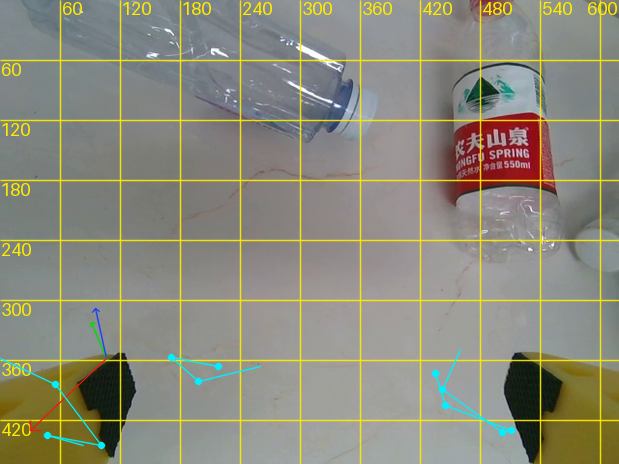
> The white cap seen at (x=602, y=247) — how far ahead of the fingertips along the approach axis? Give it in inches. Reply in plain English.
I'd say 7.4in.
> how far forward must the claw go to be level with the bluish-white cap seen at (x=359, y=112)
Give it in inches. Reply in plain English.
About 6.2in.
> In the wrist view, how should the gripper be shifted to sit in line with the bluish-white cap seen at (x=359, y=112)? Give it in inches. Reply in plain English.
Go 1.0in right and 1.5in up.
